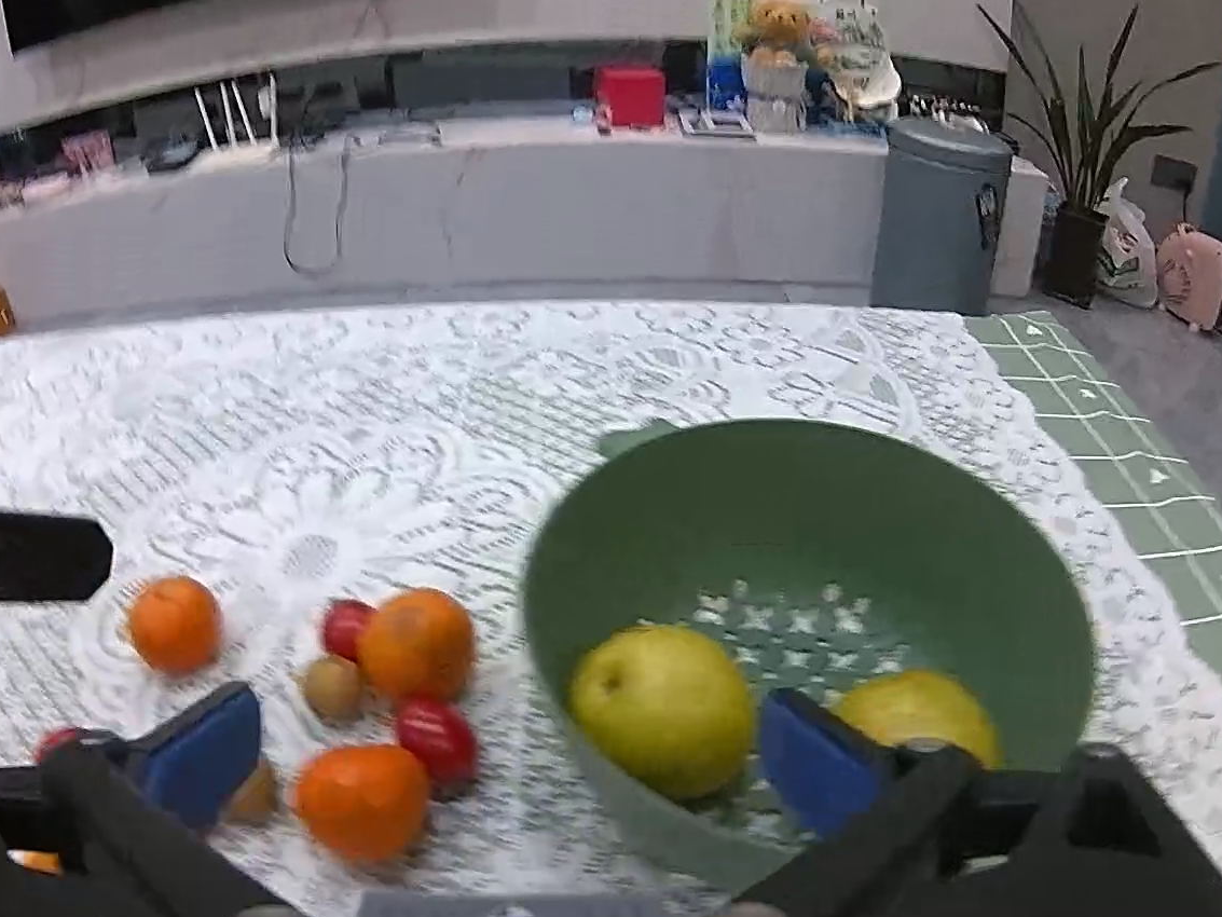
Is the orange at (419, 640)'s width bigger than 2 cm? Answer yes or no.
yes
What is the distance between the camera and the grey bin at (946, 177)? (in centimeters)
121.6 cm
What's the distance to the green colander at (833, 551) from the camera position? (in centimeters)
33.5 cm
